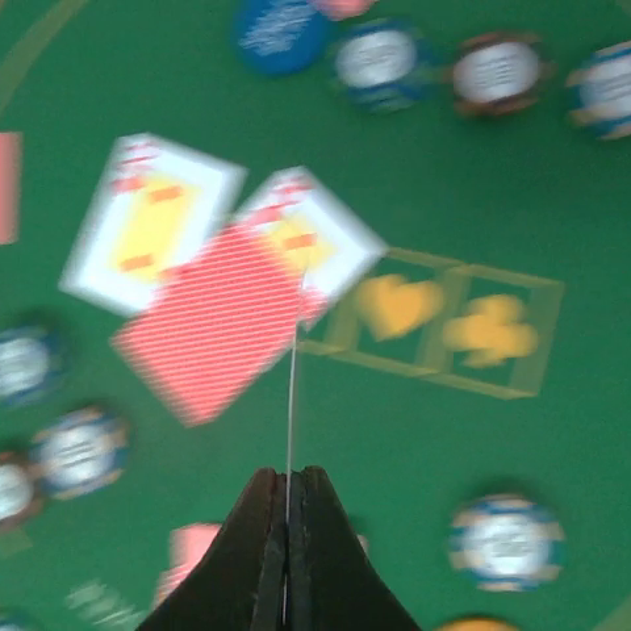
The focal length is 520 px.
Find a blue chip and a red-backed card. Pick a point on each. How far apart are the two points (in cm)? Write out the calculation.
Blue chip: pixel (280, 33), depth ≈ 26.4 cm
Red-backed card: pixel (222, 322), depth ≈ 26.4 cm
Gap across the image ≈ 15.2 cm
Depth gap = 26.4 - 26.4 = 0.0 cm
Straight-line distance = sqrt(gap across the image^2 + depth gap^2) = sqrt(15.2^2 + 0.0^2) = 15.2 cm
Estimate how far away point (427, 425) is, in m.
0.248
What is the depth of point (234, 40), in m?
0.273
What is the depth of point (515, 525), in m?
0.226
